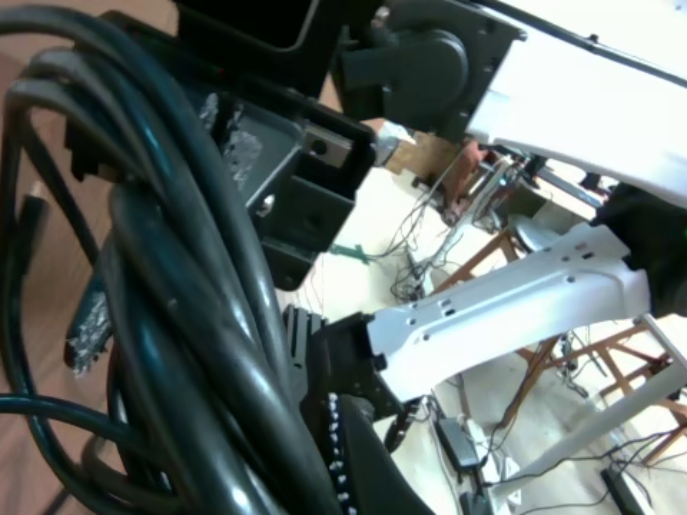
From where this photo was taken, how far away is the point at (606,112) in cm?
24.7 cm
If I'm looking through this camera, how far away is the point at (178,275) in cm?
6.7 cm
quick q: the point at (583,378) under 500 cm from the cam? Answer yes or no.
yes
